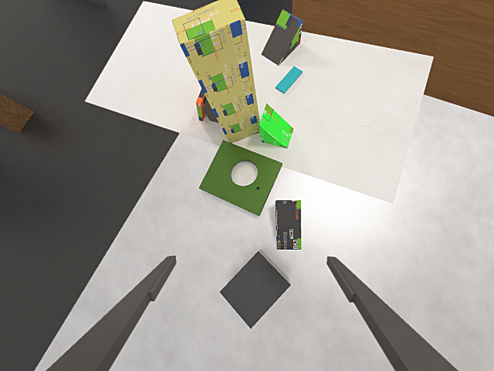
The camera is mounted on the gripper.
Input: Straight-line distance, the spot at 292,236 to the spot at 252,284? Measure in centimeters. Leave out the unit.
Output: 10
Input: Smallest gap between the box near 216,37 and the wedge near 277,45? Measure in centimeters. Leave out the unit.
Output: 13
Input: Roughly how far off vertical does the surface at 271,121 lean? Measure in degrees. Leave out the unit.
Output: 39
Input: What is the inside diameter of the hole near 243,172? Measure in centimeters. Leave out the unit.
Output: 5
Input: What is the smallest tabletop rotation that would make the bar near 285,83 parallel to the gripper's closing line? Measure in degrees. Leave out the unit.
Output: 49
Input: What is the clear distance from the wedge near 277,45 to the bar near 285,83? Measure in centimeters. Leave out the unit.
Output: 3
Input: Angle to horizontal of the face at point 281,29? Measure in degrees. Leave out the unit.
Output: 35
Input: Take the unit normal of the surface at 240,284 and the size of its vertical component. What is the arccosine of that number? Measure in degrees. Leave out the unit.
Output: 0
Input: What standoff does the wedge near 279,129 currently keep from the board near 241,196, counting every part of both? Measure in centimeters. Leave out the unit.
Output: 3
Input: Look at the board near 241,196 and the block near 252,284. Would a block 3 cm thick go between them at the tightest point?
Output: Yes
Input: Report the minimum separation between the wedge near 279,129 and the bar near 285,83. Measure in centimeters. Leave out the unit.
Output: 7
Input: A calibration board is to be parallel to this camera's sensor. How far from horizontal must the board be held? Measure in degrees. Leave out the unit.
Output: 15
